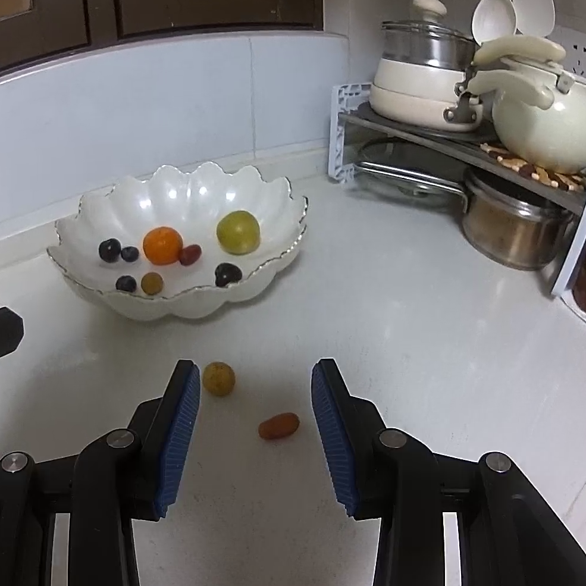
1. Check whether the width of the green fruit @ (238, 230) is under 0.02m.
Nope
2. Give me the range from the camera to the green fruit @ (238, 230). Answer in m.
0.397
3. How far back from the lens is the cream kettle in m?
0.240
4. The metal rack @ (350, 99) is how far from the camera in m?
0.507
